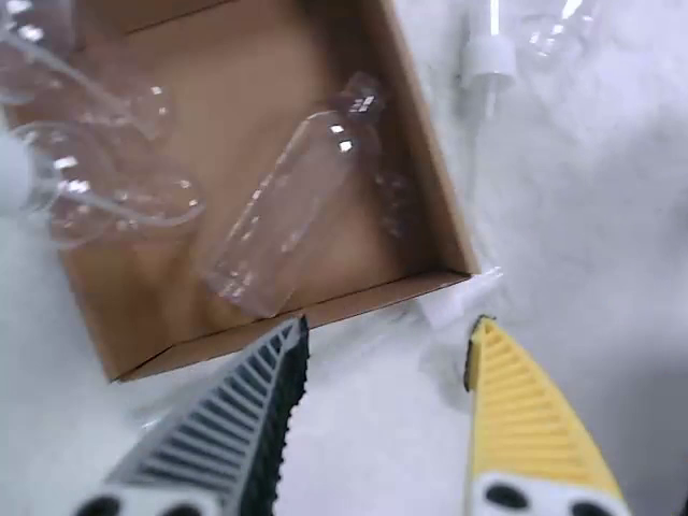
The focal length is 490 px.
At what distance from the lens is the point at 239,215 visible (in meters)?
0.226

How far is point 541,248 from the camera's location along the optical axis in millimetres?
227

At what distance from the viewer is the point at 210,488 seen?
3.12 inches

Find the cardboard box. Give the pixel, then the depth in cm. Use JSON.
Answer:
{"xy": [247, 91], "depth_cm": 22.3}

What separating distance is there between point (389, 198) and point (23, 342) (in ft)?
0.636

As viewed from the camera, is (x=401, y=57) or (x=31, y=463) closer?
(x=401, y=57)

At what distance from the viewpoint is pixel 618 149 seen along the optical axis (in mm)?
220

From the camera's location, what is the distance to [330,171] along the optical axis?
0.733 feet

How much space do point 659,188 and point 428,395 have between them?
5.61 inches

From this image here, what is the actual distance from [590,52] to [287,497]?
25.2 centimetres

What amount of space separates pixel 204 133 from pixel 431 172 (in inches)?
4.13

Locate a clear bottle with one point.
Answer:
(288, 209)

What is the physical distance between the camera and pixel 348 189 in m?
0.224

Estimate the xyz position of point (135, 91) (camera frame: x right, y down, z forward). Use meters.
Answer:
(-0.090, -0.073, 0.223)

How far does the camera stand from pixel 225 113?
22.3cm

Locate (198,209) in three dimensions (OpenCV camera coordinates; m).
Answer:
(-0.063, -0.020, 0.227)

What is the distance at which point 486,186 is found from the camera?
22.3cm
